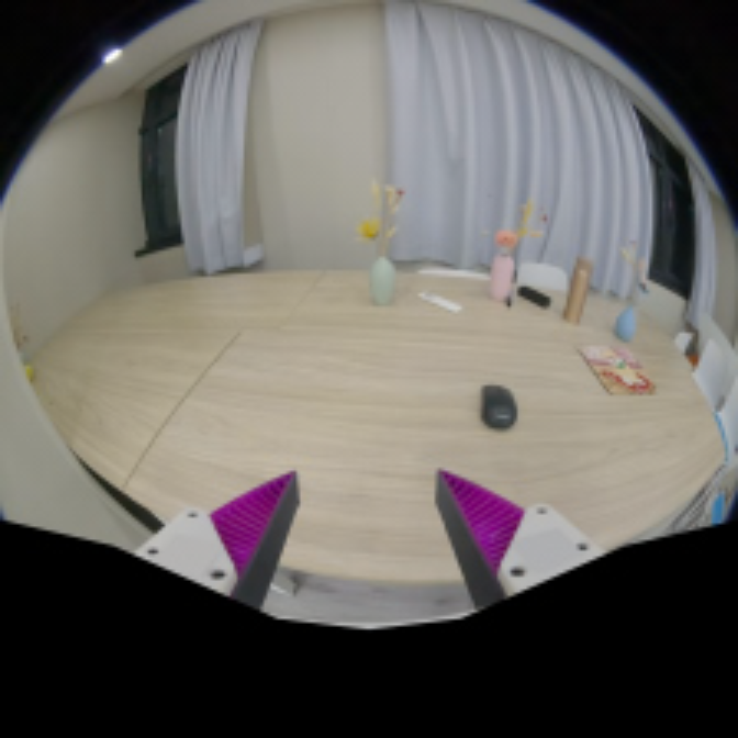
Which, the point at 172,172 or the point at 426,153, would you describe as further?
the point at 172,172

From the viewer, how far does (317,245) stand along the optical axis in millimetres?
1411

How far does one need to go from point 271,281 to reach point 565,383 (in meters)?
0.984

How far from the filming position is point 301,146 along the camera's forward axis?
1.078m

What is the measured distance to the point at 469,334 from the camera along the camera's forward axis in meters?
0.669

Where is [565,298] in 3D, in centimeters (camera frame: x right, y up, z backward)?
(77.2, 27.5, -92.2)

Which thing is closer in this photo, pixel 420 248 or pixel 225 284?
pixel 225 284

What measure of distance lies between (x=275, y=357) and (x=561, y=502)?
1.944 ft

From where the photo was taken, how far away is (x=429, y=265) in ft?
4.702

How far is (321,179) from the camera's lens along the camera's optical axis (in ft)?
3.907

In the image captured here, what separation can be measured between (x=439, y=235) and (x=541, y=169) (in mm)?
699

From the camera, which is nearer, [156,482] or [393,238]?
[156,482]

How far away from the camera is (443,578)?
9.71 inches

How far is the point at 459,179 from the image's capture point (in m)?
1.069

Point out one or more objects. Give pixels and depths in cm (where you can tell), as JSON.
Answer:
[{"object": "small dark mouse", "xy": [499, 406], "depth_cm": 42.2}, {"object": "window", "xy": [163, 166]}, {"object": "light wooden table", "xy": [298, 380], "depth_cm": 53.1}]

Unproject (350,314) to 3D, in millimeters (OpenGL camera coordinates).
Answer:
(-49, 140, -751)

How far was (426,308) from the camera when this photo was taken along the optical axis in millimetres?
789

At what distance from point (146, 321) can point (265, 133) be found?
1093 mm
